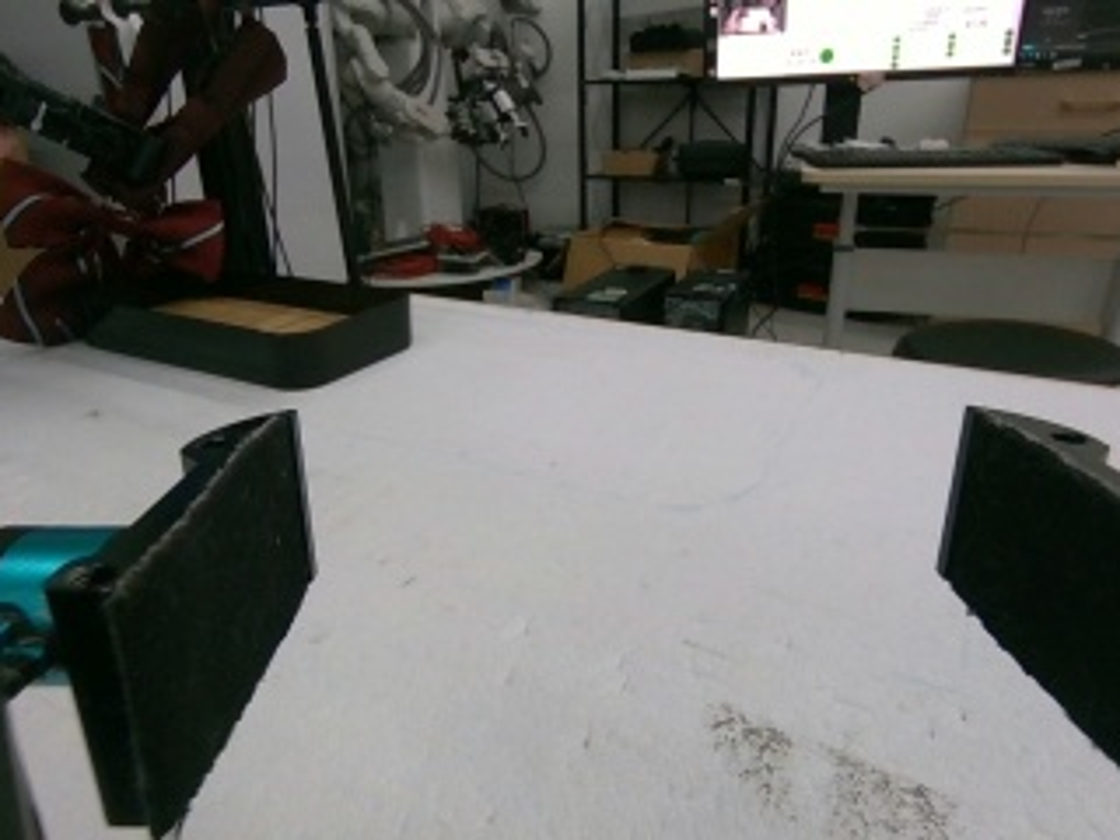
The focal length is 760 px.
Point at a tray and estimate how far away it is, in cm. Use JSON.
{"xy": [264, 334], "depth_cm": 37.1}
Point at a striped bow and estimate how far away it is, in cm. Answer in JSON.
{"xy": [82, 246], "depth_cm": 45.7}
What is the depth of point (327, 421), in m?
0.343
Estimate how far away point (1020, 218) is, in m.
2.116
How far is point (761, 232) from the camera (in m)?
2.731
